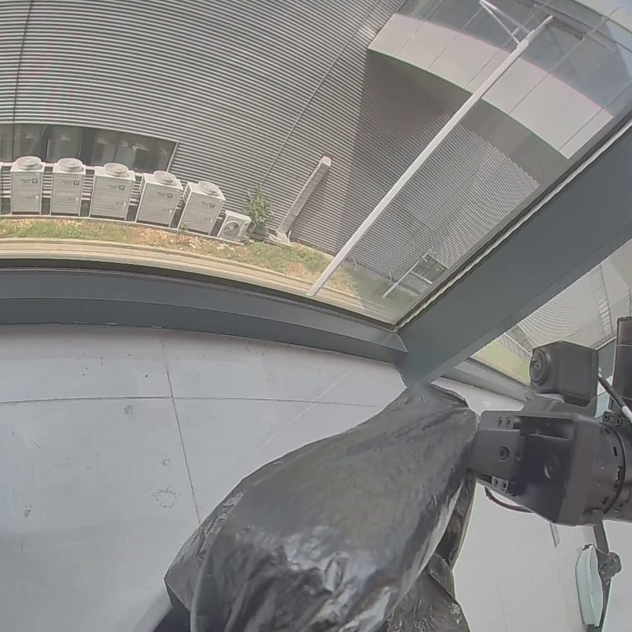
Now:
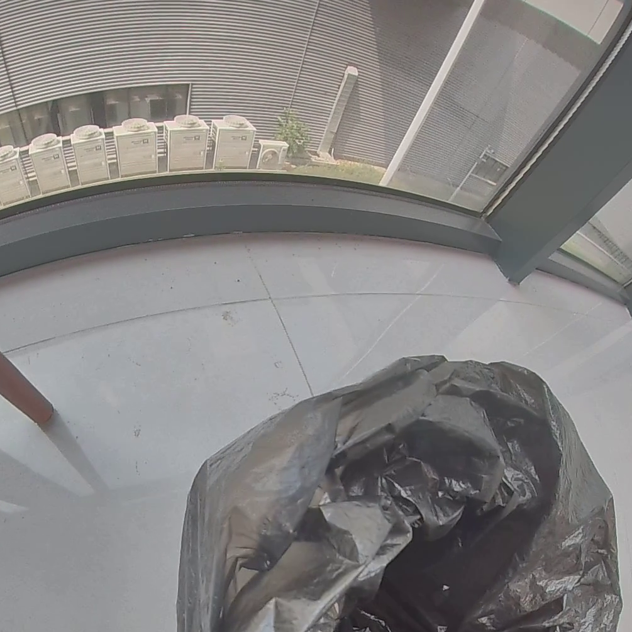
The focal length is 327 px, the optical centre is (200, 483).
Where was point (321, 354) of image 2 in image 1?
[208, 456]
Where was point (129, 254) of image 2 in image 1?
[54, 332]
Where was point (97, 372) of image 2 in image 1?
[1, 448]
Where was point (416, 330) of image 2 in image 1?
[304, 437]
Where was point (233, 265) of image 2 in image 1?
[145, 360]
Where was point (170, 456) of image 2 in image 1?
[54, 539]
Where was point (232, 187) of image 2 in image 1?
[161, 284]
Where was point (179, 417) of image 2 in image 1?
[68, 503]
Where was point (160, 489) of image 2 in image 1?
[41, 568]
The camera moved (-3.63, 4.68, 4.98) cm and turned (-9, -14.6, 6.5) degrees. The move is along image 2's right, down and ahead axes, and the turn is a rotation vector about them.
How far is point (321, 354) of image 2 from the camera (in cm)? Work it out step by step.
Same point in image 1: (208, 456)
Lens distortion: too large to triangulate
Depth ≈ 39.3 cm
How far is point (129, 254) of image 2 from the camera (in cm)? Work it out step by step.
Same point in image 1: (54, 332)
Lens distortion: too large to triangulate
Depth ≈ 40.6 cm
